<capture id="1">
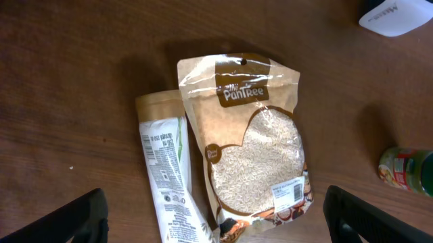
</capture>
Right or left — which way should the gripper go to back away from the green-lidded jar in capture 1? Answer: left
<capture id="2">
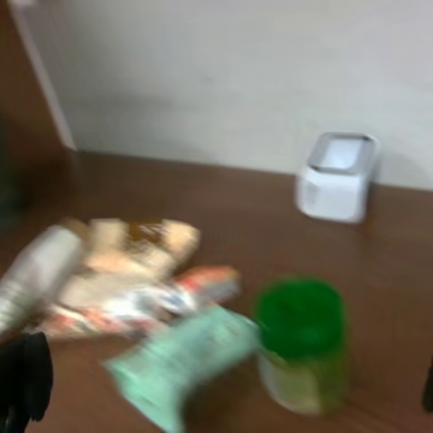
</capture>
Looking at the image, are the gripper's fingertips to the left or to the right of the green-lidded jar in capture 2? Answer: left
